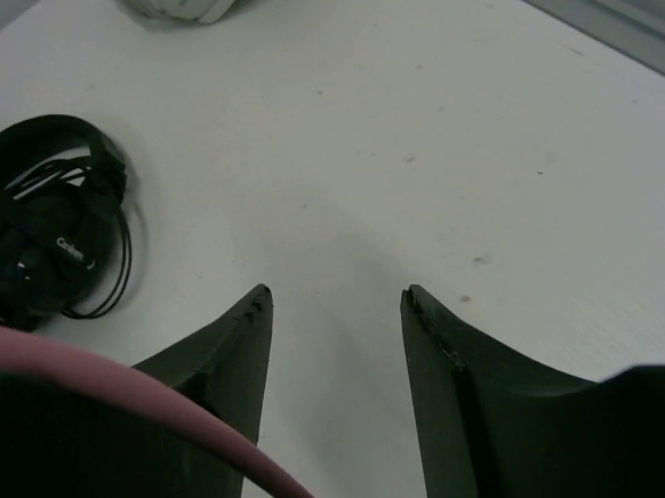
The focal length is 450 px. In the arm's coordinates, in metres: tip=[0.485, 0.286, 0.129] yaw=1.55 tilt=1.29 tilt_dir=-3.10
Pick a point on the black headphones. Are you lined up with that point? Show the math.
Black headphones: at (42, 257)
Where the gripper would land if lowered straight down: (388, 360)
Error right in the image ≈ -0.213 m
Error up in the image ≈ 0.064 m
Image right, in the arm's axes = (cos(yaw), sin(yaw)) = (cos(1.55), sin(1.55)) = (0.021, 1.000)
Image up, in the arm's axes = (-sin(yaw), cos(yaw)) = (-1.000, 0.021)
Move = error right × image right + error up × image up = -0.213 × (0.021, 1.000) + 0.064 × (-1.000, 0.021) = (-0.068, -0.212) m
Target = tip + move = (0.485, 0.286) + (-0.068, -0.212) = (0.417, 0.074) m
Length of the move = √((-0.068)² + (-0.212)²) = 0.223 m
Lined up (within 0.02 m)? 0.223 ≥ 0.02, so no
